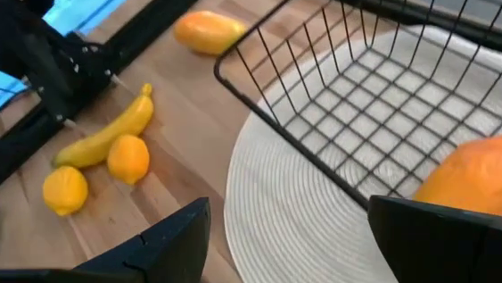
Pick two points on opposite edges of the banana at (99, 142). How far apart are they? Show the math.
Actual span ≈ 14.9 cm
Edge pixels: (70, 165), (152, 101)
Span in pixels = √((152 − 70)² + (165 − 101)²) = 104 px
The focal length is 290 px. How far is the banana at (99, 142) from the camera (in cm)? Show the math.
Distance from the camera = focal length × actual span ÷ span in pixels = 290 × 14.9 ÷ 104 = 41.5 cm
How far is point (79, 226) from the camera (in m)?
0.388
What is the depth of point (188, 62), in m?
0.468
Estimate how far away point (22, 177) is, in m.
0.472
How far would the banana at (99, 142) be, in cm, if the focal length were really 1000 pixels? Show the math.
Distance from the camera = focal length × actual span ÷ span in pixels = 1000 × 14.9 ÷ 104 = 143.3 cm
